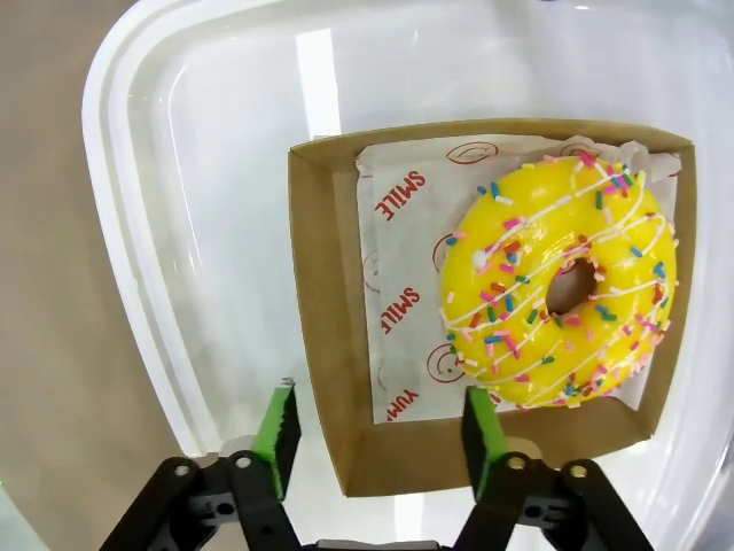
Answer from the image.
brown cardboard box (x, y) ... (327, 287)
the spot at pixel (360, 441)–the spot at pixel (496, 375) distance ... 0.07 m
